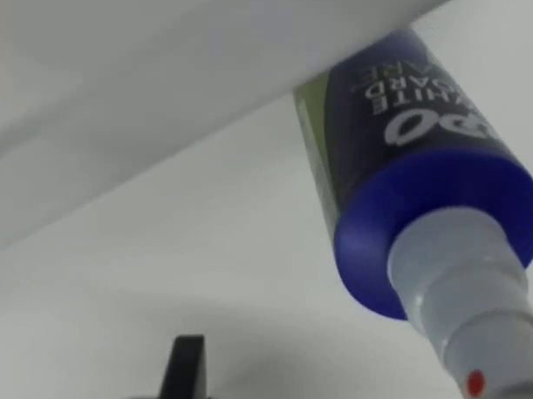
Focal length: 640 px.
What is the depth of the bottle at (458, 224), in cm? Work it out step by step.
Real span ≈ 5.1 cm
Opposite edges: (360, 303), (526, 171)
Span in pixels = √((526 − 360)² + (303 − 171)²) = 212 px
Depth = focal length × real span / span in pixels = 640 × 5.1 / 212 = 15.4 cm
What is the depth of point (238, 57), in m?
0.14
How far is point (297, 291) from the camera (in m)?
0.31
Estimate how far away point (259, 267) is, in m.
0.30
